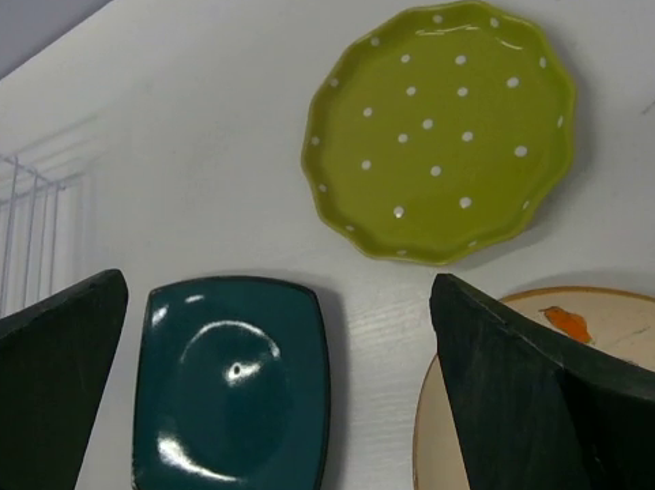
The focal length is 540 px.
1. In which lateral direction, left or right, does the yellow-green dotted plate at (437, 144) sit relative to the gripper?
right
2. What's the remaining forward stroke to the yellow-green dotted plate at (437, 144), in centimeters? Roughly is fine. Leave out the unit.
20
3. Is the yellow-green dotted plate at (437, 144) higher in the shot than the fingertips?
yes
